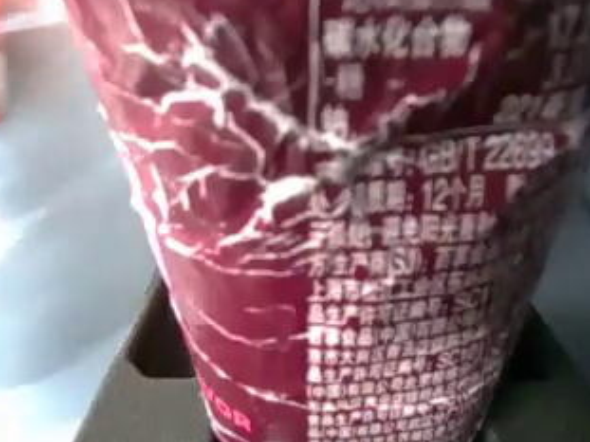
**How much distance separates the camera from point (35, 355)?**
22.4 centimeters.

**Ranking point (118, 312) and point (120, 192) by distance from the camera, which comes out farther?**
Point (120, 192).

**Camera distance of point (4, 325)?**
23.5 centimeters.

**Camera-to-point (69, 344) range?**
22.6 centimeters.

**How far off is point (573, 313) from whoever took this picture?**
21.2 centimeters.

**How far from the camera would you say point (40, 357) is?**
22.4 centimeters.

